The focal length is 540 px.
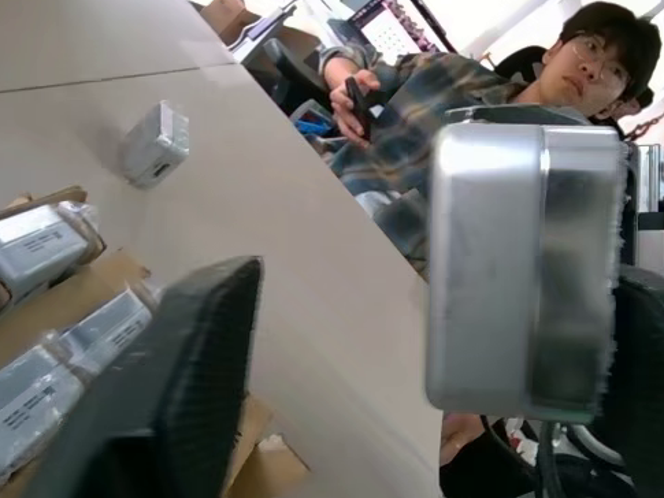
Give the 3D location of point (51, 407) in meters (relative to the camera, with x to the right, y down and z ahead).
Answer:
(-0.087, 0.049, 0.173)

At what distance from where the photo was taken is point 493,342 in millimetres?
76

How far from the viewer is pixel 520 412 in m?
0.077

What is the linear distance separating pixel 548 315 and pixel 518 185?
0.061 feet

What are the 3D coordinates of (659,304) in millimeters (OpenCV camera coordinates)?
(47, 8, 75)

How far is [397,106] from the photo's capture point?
1.019 m

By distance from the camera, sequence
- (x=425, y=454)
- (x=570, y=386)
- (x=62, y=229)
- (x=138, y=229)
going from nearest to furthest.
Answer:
(x=570, y=386), (x=62, y=229), (x=138, y=229), (x=425, y=454)

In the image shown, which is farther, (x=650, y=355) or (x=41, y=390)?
(x=41, y=390)

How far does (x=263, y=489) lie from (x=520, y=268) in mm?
206

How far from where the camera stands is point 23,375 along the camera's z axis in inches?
6.81

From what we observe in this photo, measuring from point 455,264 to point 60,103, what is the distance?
1.097 ft

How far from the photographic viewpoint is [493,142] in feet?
0.251

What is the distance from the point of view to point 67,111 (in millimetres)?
340

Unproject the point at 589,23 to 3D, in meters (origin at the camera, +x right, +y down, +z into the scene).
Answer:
(0.461, -0.405, 0.931)

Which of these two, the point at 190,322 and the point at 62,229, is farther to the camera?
the point at 62,229

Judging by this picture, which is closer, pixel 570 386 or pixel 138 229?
pixel 570 386

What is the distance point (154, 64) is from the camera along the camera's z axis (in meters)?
0.457

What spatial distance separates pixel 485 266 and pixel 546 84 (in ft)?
3.423

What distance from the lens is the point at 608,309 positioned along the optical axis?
0.072 meters

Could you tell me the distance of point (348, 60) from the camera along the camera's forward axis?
41.10 inches

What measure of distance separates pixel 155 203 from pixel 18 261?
0.160 meters

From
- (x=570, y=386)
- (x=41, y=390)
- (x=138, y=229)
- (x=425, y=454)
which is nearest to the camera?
(x=570, y=386)
